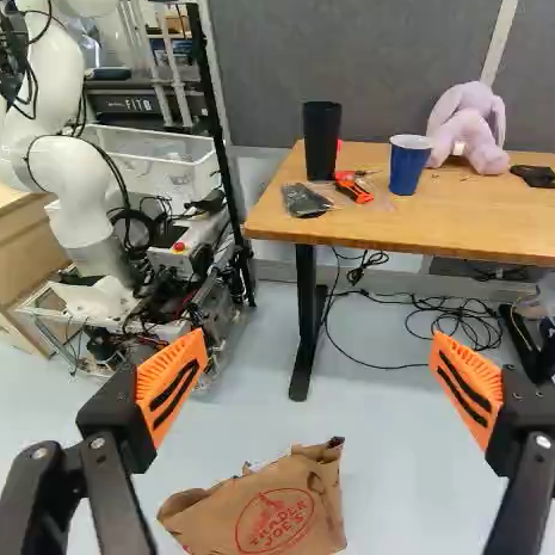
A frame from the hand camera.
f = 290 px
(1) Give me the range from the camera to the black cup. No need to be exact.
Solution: The black cup lies at roughly 68 cm from the camera.
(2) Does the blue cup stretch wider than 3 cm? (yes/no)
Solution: yes
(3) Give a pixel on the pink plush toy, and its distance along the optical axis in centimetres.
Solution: 468,129, 72 cm
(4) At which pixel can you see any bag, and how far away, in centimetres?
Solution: 276,507, 61 cm
